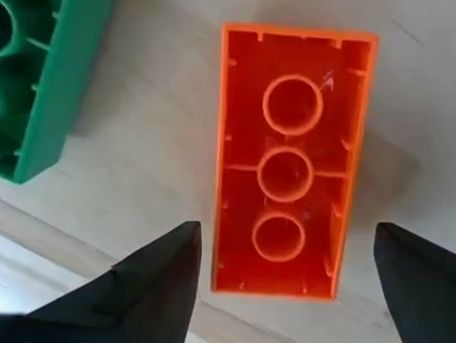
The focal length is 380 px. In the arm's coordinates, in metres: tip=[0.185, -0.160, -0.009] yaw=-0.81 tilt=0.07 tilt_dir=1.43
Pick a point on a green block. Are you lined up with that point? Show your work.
Green block: pixel (4, 18)
Where the gripper would land: (295, 242)
Offset right in the picture ≈ -0.069 m
Offset up in the picture ≈ 0.060 m
Picture right, in the arm's axes = (cos(yaw), sin(yaw)) = (cos(-0.81), sin(-0.81)) = (0.689, -0.724)
Picture up, in the arm's axes = (-sin(yaw), cos(yaw)) = (0.724, 0.689)
Move = offset right × picture right + offset up × picture up = -0.069 × (0.689, -0.724) + 0.060 × (0.724, 0.689) = (-0.004, 0.091) m
Goal = tip + move = (0.185, -0.160) + (-0.004, 0.091) = (0.181, -0.069) m
Distance to move = √((-0.004)² + 0.091²) = 0.091 m
Lined up (within 0.02 m)? 0.091 ≥ 0.02, so no
